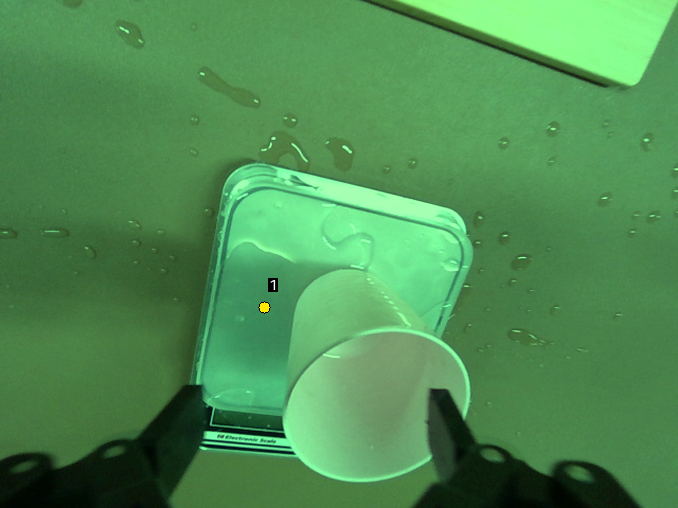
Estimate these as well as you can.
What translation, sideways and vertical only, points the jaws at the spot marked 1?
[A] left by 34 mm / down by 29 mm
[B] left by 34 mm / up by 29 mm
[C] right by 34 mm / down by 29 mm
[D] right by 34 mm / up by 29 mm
B
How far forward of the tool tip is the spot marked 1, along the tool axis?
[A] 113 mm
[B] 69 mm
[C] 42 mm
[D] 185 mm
B
